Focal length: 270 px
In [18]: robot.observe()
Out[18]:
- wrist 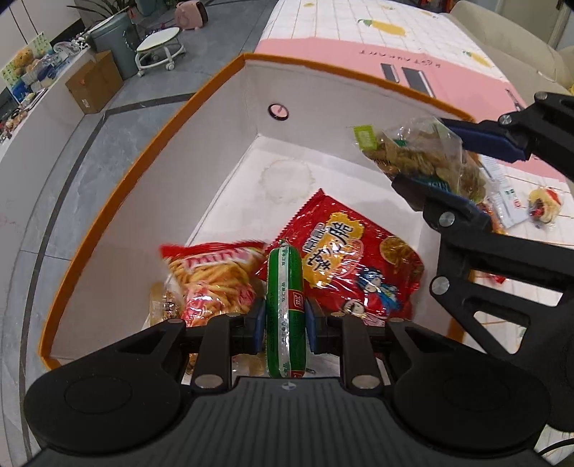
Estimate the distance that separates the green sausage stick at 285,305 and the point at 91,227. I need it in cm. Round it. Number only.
12

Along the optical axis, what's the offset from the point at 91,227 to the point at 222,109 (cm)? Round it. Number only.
8

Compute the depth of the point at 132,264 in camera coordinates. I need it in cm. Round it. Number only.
17

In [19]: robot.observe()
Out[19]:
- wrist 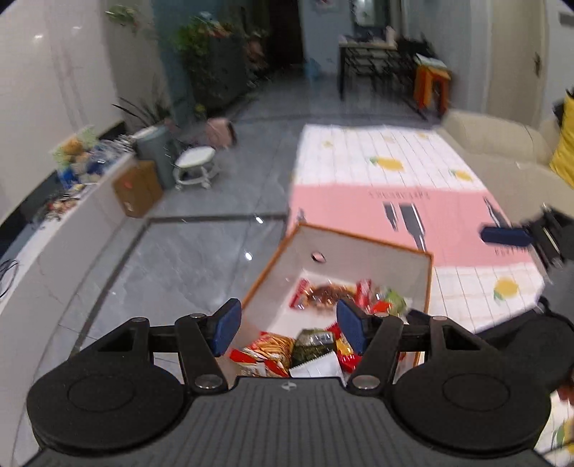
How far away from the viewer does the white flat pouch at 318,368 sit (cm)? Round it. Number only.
30

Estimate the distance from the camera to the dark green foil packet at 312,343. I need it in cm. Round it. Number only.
33

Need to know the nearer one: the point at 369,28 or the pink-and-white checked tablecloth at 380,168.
pink-and-white checked tablecloth at 380,168

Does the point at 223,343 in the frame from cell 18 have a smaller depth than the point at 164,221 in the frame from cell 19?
Yes.

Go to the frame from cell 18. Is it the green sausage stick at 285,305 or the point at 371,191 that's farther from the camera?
point at 371,191

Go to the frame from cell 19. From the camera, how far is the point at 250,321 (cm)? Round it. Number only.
32

